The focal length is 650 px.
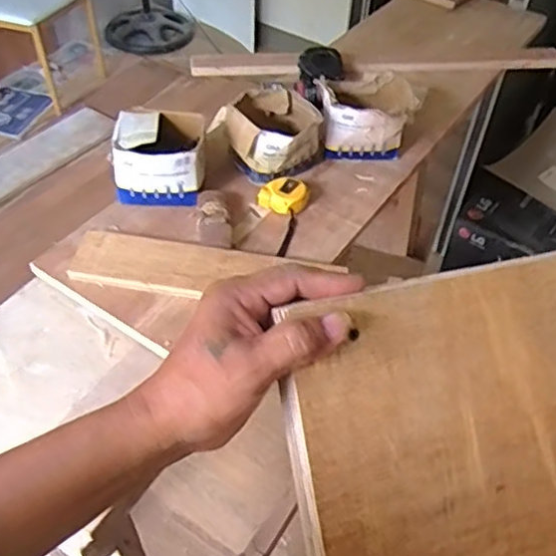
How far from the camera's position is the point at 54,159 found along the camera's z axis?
7.209 ft

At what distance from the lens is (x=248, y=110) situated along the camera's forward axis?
3.367 ft

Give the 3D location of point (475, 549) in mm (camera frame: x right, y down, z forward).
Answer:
(124, 169, 415)

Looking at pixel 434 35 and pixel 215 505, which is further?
pixel 215 505

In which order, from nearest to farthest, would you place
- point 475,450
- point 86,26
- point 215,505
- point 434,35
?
1. point 475,450
2. point 434,35
3. point 215,505
4. point 86,26

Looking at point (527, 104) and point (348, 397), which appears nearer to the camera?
point (348, 397)

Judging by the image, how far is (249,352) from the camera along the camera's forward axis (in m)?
0.36

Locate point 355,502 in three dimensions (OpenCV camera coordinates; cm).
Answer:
(4.6, 13.1, 39.0)

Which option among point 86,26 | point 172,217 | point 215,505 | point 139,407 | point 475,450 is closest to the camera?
point 139,407

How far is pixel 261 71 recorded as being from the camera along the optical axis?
121.2cm

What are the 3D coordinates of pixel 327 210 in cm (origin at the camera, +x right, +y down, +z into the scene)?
(7.3, -10.1, 96.3)

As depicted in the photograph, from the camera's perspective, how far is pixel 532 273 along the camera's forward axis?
0.43 m

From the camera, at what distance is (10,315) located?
0.85 meters

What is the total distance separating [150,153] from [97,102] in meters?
1.90

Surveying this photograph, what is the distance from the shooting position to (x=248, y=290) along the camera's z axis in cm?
38.6

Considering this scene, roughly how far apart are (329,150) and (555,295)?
0.66 m

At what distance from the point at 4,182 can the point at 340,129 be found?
147.6 cm

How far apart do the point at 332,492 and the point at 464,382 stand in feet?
0.35

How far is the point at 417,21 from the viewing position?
137.8 centimetres

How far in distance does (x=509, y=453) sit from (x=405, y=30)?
1124mm

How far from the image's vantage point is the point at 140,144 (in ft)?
2.95

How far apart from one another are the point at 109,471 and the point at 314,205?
649 mm

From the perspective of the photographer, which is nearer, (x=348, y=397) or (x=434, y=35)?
(x=348, y=397)
